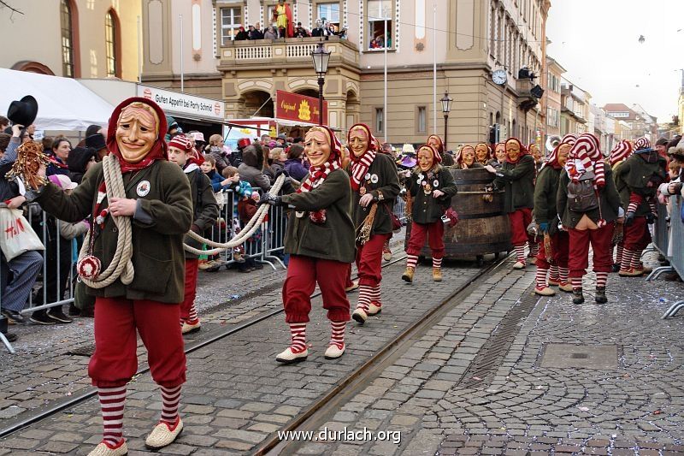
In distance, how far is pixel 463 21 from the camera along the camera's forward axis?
36.4m

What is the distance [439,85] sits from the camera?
37344 mm

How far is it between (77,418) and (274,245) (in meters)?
7.52

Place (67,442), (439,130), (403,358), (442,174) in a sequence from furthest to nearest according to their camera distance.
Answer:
1. (439,130)
2. (442,174)
3. (403,358)
4. (67,442)

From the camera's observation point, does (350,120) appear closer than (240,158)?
No

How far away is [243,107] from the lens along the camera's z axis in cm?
3800

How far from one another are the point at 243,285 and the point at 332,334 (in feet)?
12.8

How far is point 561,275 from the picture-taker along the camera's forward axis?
9859mm

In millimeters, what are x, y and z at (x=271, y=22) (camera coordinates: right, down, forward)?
(-3500, -10182, 37469)

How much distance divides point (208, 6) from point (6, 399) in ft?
121

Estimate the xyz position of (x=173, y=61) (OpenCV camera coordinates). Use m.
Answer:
(-8.99, -8.87, 40.19)

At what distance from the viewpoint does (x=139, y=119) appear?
431 cm

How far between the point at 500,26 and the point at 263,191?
34.9 m

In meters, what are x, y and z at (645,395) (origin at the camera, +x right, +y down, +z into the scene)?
(2.14, 1.18, 5.32)

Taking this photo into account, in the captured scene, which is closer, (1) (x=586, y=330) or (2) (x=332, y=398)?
(2) (x=332, y=398)

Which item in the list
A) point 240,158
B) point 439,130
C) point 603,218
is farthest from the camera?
point 439,130

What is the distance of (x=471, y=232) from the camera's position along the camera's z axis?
12.0 m

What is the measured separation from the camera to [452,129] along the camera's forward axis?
37.6 metres

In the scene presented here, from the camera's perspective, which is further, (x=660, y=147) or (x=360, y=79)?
(x=360, y=79)

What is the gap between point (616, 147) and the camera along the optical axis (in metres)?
12.0

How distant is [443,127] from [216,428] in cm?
3417

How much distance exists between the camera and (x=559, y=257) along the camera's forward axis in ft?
32.1

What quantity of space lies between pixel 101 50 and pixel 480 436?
27.6m
